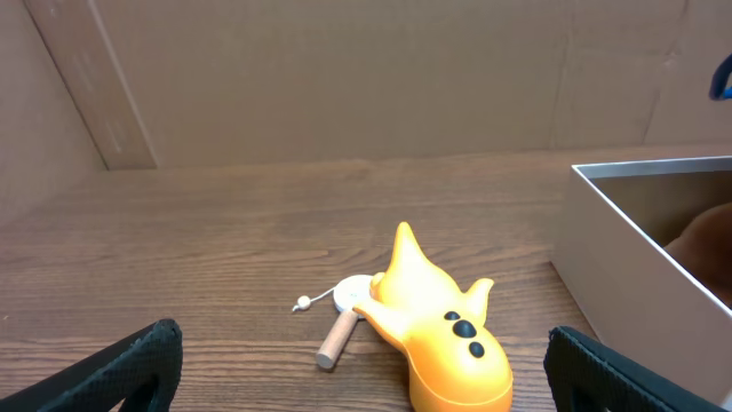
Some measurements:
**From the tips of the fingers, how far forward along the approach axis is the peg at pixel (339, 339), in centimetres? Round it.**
14 centimetres

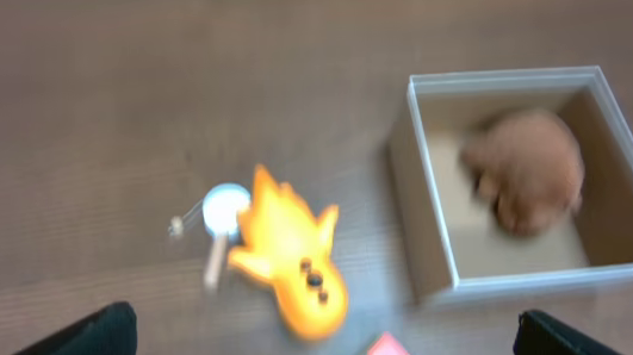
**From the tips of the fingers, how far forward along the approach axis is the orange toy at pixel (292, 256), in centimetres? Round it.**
19 centimetres

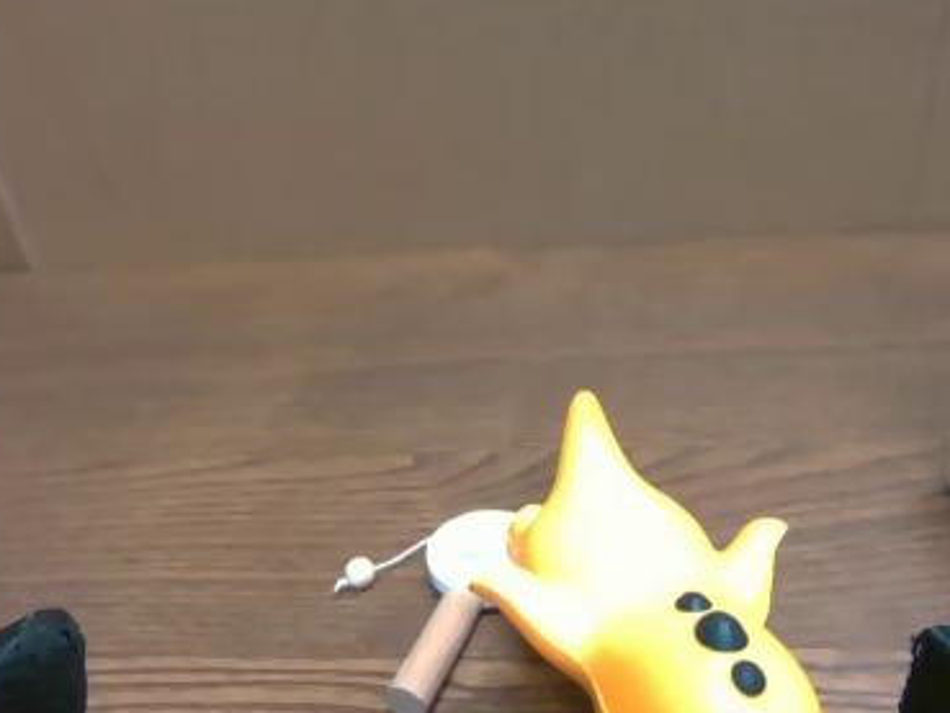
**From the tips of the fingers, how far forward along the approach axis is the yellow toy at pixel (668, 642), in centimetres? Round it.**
9 centimetres

